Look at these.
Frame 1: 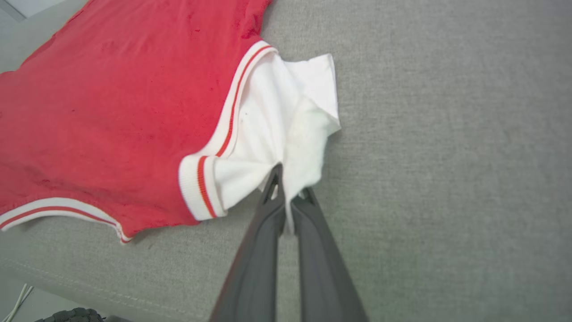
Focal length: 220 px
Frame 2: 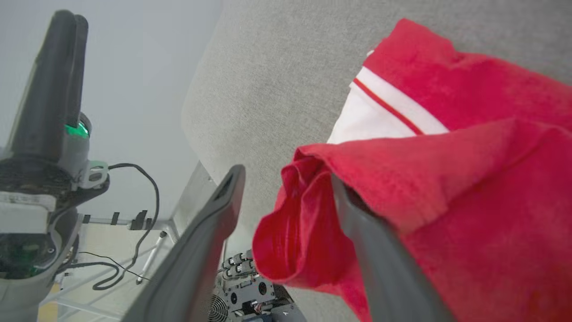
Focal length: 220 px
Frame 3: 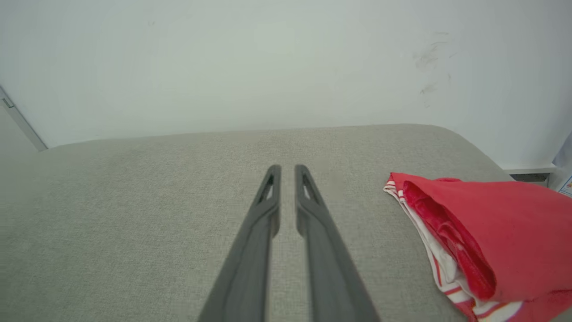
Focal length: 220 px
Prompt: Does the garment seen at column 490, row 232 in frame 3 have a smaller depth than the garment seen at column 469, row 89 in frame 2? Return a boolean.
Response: false

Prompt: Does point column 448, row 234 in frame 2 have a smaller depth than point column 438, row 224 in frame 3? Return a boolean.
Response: true

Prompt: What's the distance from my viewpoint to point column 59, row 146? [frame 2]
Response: 139 millimeters

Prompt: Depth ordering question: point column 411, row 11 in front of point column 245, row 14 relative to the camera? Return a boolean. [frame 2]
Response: true

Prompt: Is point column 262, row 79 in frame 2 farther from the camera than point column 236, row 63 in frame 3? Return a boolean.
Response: false

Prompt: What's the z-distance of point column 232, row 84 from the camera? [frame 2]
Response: 313 millimeters

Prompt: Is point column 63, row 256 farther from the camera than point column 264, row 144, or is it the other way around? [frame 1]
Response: point column 63, row 256

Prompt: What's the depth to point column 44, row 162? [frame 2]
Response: 134 millimeters

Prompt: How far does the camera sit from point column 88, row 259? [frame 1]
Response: 154 millimeters

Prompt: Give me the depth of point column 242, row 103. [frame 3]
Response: 675 millimeters

